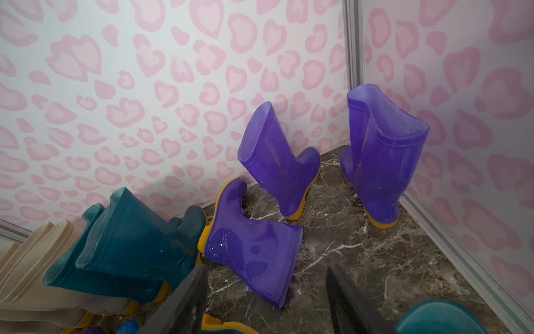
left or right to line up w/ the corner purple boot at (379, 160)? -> Right
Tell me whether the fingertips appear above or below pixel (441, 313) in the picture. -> Above
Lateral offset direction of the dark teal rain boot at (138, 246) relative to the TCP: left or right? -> Left
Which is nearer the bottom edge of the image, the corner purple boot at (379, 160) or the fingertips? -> The fingertips
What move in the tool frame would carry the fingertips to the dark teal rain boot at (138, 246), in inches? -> 10.8 in left, 9.1 in down, 8.7 in forward
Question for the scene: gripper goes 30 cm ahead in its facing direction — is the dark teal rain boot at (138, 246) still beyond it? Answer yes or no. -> No
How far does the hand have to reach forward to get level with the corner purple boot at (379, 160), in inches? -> Around 8.1 in
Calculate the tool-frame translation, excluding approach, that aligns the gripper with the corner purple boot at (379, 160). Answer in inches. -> 7.0 in right, 1.3 in down
